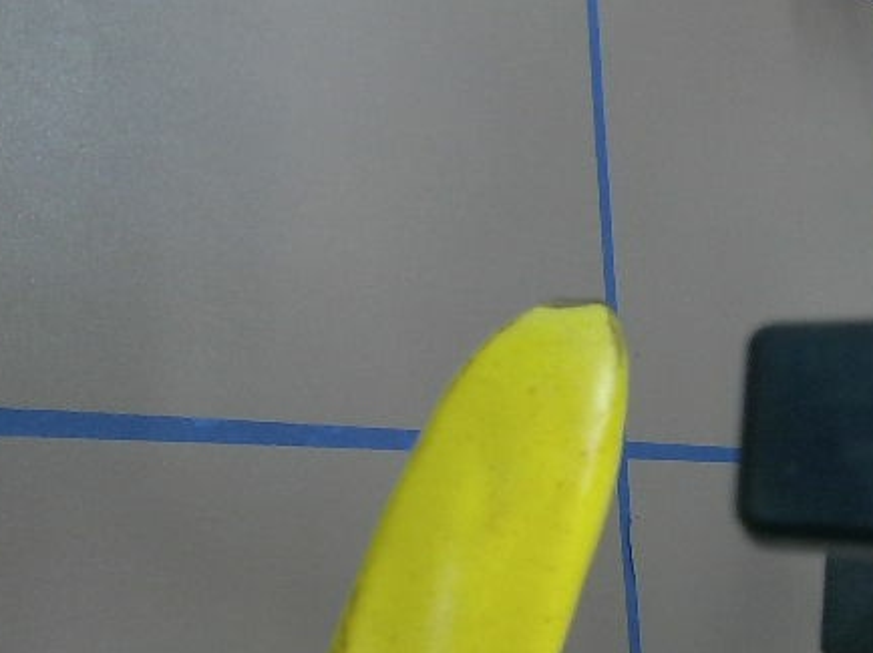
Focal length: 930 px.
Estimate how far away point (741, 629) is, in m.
0.584
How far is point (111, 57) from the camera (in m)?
0.369
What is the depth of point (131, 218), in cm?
36.7
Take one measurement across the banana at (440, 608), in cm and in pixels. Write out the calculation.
True span: about 3.4 cm
Opposite edges: (354, 588), (564, 637)
Span in pixels = sqrt((564 - 354)^2 + (637 - 588)^2) = 216 px
